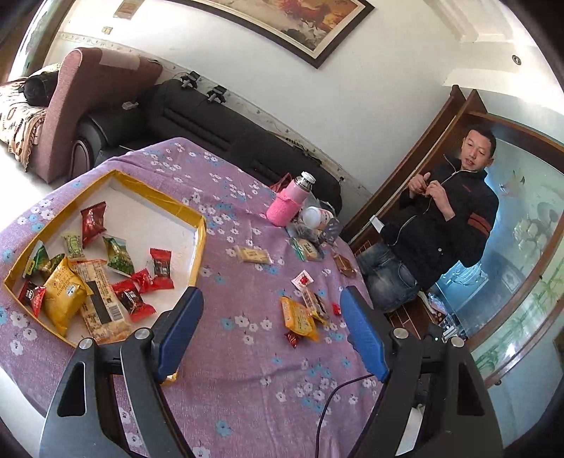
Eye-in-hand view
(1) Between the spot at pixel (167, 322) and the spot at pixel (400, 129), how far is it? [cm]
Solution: 228.7cm
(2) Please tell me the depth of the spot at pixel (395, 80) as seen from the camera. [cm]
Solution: 140.5cm
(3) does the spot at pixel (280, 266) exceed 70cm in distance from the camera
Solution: no
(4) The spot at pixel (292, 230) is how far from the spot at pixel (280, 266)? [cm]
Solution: 21.6cm
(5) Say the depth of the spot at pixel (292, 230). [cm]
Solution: 72.0cm
